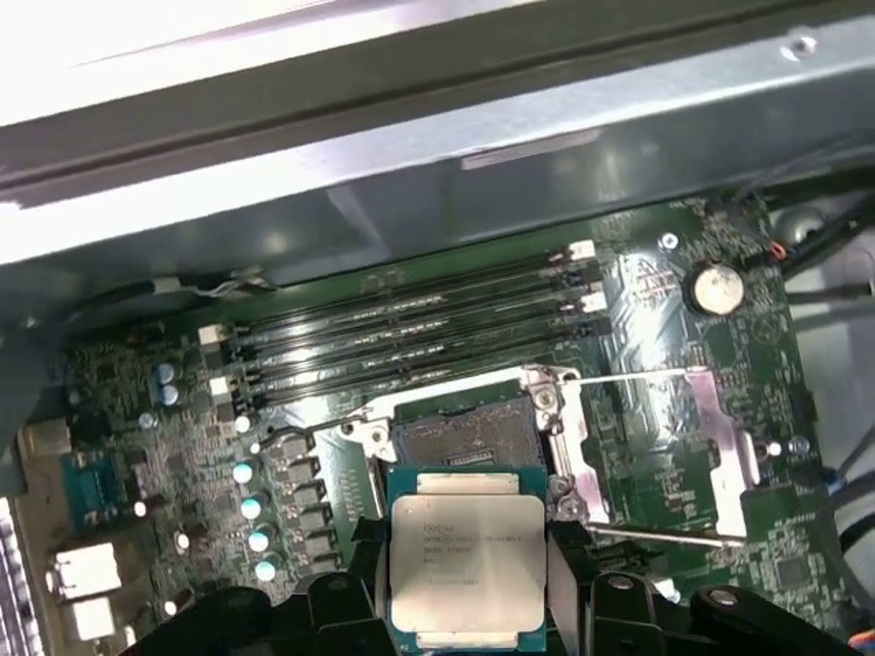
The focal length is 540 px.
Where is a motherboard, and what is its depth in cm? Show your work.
Position in the image: (611, 351)
Endpoints: (71, 519), (811, 405)
Size in the image = sqrt((811 - 71)^2 + (519 - 405)^2) = 749 px
Real size: about 30.7 cm
Distance = focal length * real size / size in the image = 540 * 30.7 / 749 = 22.1 cm
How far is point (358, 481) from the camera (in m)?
0.229
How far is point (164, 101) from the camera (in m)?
0.076
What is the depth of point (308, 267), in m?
0.218
